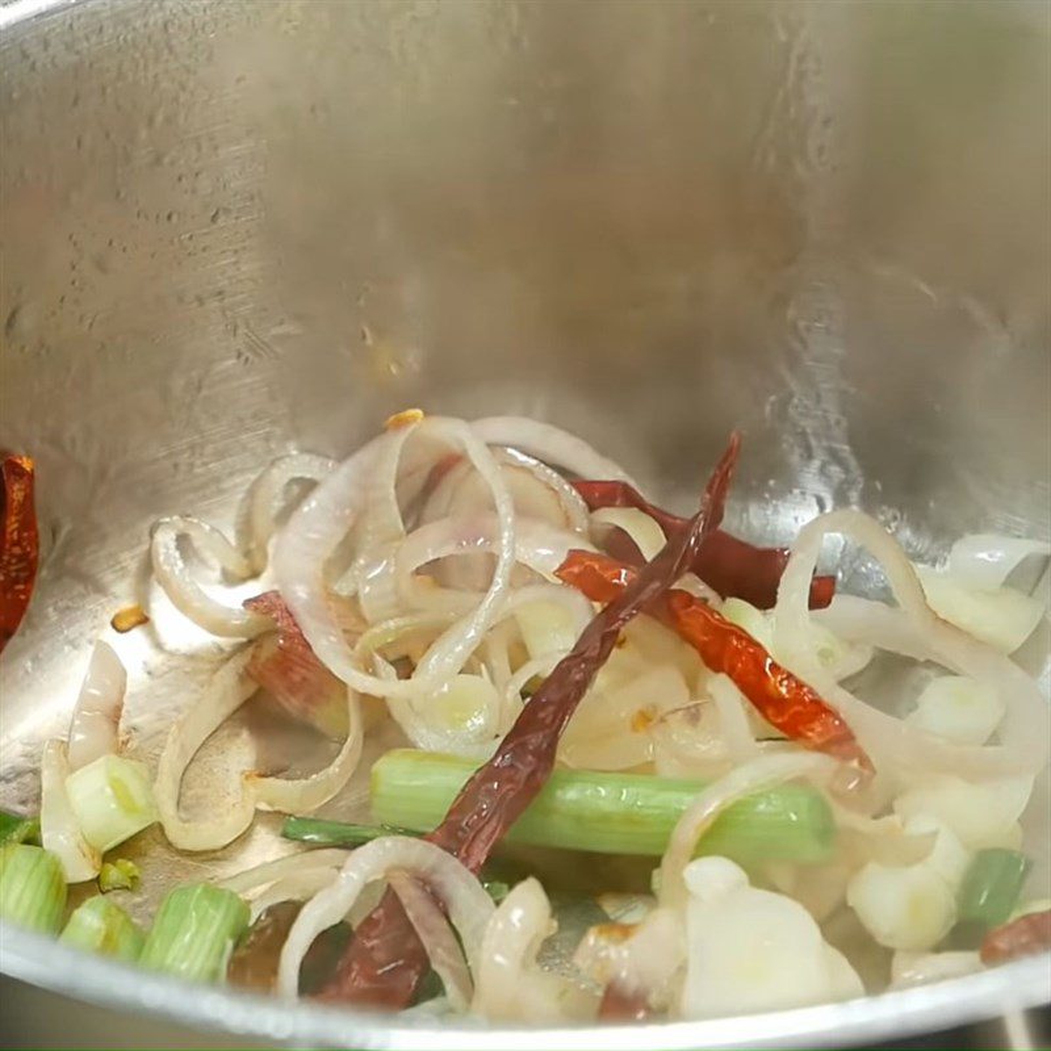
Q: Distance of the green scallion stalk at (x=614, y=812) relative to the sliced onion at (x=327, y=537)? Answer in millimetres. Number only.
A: 57
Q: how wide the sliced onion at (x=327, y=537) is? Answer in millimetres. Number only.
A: 32
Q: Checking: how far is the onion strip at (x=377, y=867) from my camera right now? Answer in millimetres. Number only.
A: 202
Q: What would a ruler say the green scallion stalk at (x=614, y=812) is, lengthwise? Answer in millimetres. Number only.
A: 47
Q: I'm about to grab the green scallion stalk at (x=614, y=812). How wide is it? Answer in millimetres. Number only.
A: 8
